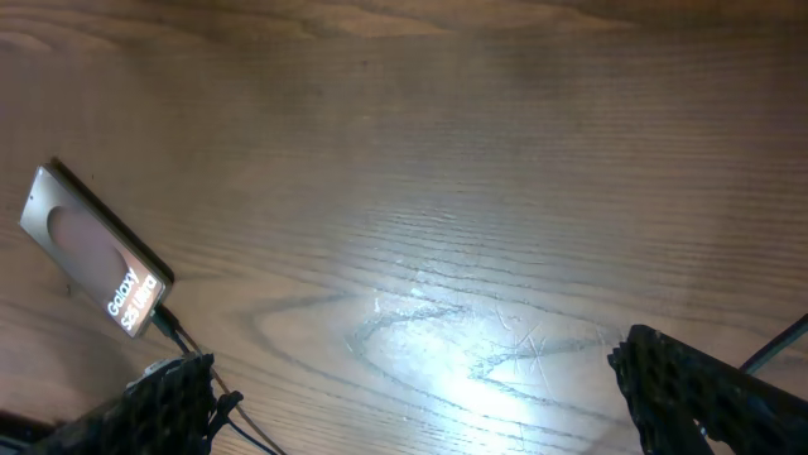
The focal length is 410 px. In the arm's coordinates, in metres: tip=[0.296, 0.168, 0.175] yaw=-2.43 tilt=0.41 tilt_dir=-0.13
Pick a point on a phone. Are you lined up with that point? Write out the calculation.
Phone: pixel (96, 250)
Where the gripper would land: (480, 245)
Gap right in the picture ≈ -0.335 m
Gap up in the picture ≈ -0.023 m
Picture right, in the arm's axes = (cos(yaw), sin(yaw)) = (cos(-2.43), sin(-2.43)) = (-0.757, -0.653)
Picture up, in the arm's axes = (-sin(yaw), cos(yaw)) = (0.653, -0.757)
Move = gap right × picture right + gap up × picture up = -0.335 × (-0.757, -0.653) + (-0.023) × (0.653, -0.757) = (0.239, 0.236) m
Target = tip + move = (0.296, 0.168) + (0.239, 0.236) = (0.535, 0.404) m
Length of the move = √(0.239² + 0.236²) = 0.336 m
Lined up (within 0.02 m)? 0.336 ≥ 0.02, so no
